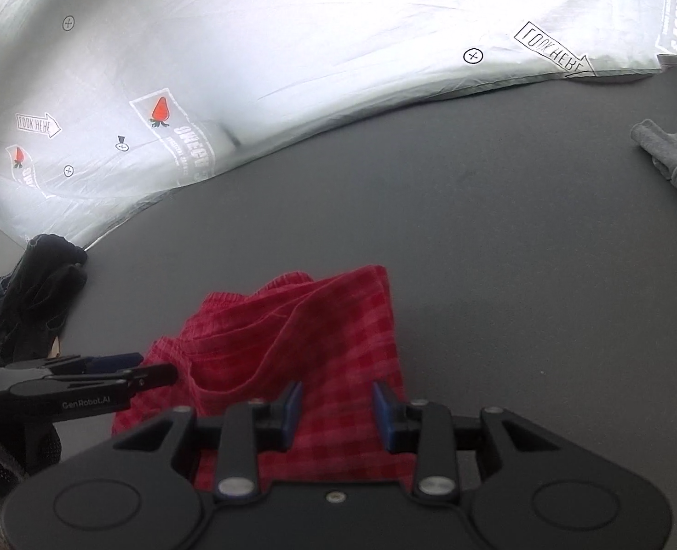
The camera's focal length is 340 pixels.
Say the depth of the white printed sheet at pixel 286,77. (in inches) Round it.
It's roughly 16 inches from the lens.
If you measured from the camera, how much farther would pixel 298,199 be than pixel 222,349? (in inches) Round it.
That's about 8 inches.
Which is further off, pixel 173,298 or pixel 278,331?
pixel 173,298
which is nearer, pixel 621,210 or pixel 534,62
Pixel 621,210 is closer to the camera.
Looking at this photo, what's the depth of pixel 427,262? (in inches) Round it.
Depth: 11 inches.
How far is it from the white printed sheet at pixel 286,77 over to pixel 173,298? (in inches) Round it.
Roughly 13 inches in a straight line.
